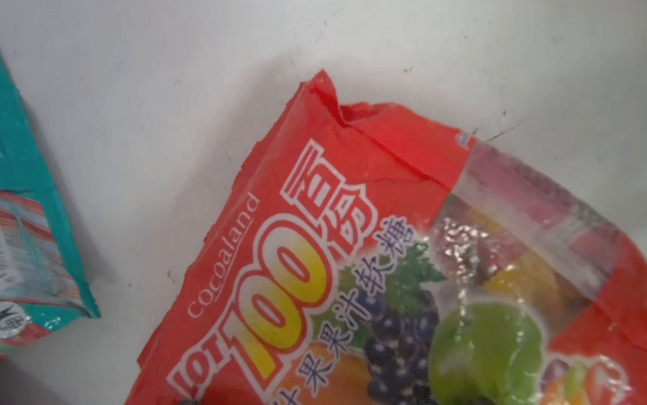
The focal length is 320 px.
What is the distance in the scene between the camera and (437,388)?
0.275 ft

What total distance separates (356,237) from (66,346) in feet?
0.45

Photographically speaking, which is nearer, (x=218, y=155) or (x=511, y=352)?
(x=511, y=352)

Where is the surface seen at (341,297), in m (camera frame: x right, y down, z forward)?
(0.005, 0.024, 0.086)

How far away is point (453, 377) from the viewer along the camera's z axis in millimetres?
84

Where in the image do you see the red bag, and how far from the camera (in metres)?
(326, 215), 0.088 metres

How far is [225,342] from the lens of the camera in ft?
0.29

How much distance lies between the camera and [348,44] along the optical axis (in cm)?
16.3

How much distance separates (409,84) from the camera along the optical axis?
0.16 m

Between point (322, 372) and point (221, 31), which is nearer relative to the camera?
point (322, 372)

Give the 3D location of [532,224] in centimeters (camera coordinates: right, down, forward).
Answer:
(5.5, 0.6, 8.8)

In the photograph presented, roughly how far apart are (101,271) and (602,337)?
18.0 cm

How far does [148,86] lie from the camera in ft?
0.50

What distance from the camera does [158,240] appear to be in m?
0.14

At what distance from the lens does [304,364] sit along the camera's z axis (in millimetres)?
85

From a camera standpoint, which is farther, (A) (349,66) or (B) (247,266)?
(A) (349,66)

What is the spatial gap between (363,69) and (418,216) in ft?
0.32

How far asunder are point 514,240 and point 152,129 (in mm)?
151
